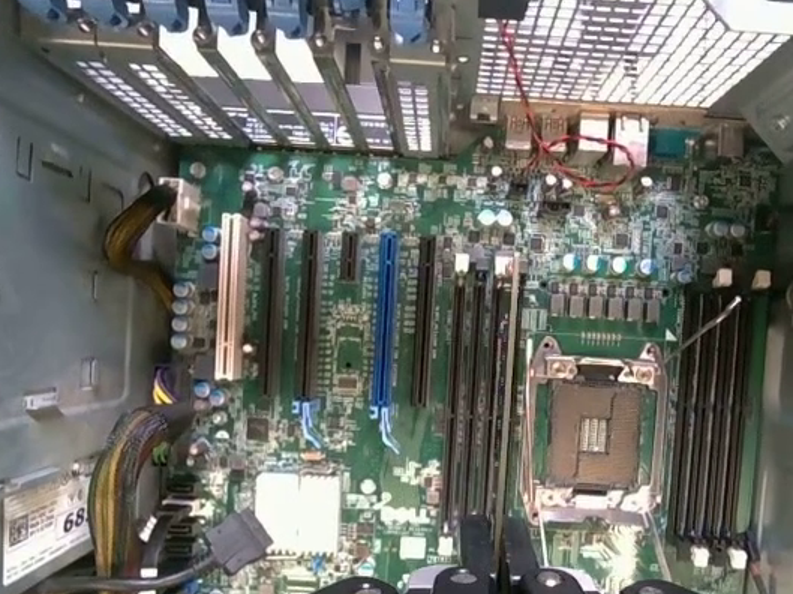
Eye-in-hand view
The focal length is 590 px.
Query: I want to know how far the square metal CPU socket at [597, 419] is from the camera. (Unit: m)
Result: 0.318 meters
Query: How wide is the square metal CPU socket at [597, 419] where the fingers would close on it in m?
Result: 0.048 meters
